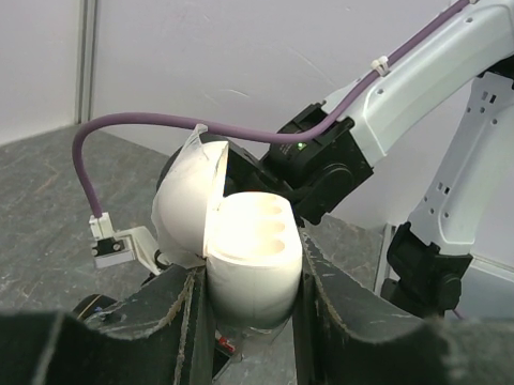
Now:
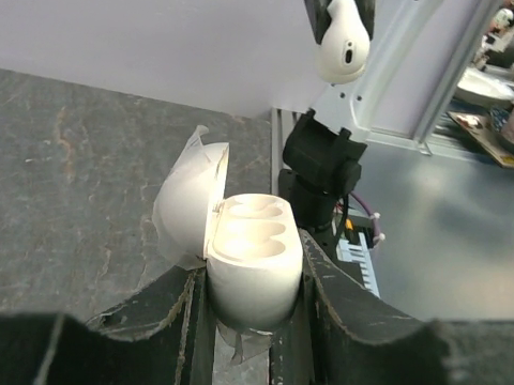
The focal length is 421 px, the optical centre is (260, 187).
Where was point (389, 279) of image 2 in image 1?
out of view
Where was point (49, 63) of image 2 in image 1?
hidden
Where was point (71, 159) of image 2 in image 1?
hidden
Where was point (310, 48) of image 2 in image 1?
[430, 174]
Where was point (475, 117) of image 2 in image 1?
out of view
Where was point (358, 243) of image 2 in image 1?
hidden
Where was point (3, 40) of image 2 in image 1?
[175, 134]
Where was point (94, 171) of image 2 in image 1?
hidden
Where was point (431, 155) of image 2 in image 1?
out of view
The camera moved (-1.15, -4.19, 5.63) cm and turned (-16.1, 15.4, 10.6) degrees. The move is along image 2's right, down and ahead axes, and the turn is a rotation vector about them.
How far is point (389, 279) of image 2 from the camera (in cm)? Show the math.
In image 1: out of view, so can't triangulate
Depth ≈ 51.2 cm
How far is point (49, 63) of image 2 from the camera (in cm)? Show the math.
In image 1: hidden, so can't triangulate
Depth ≈ 74.5 cm
